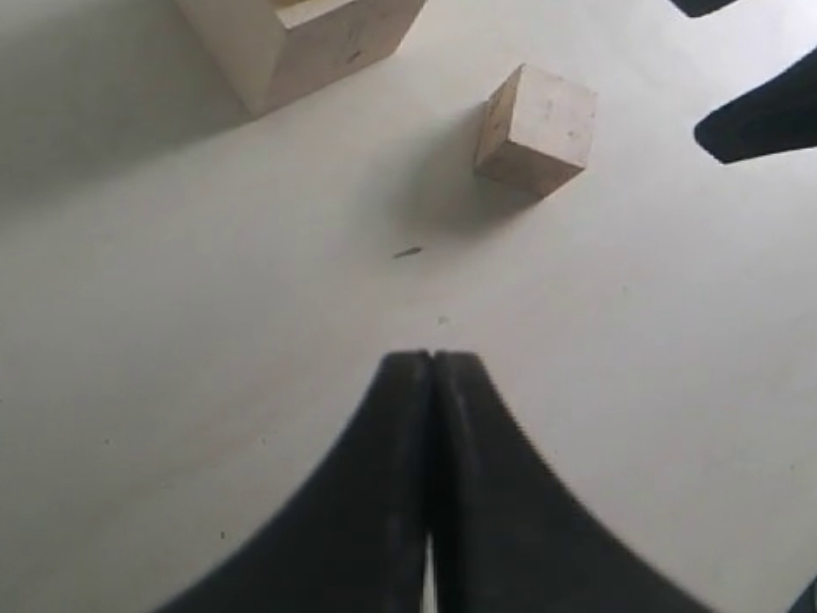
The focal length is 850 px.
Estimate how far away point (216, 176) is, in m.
0.350
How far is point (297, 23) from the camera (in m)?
0.298
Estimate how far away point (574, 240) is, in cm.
39.6
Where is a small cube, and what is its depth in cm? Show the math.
Pixel: (539, 123)
Edge pixels: (518, 187), (558, 78)
Size in pixels = √((558 - 518)² + (187 - 78)²) = 116 px
Physical size ≈ 5.2 cm
Depth = focal length × physical size / size in pixels = 850 × 5.2 / 116 = 38.1 cm
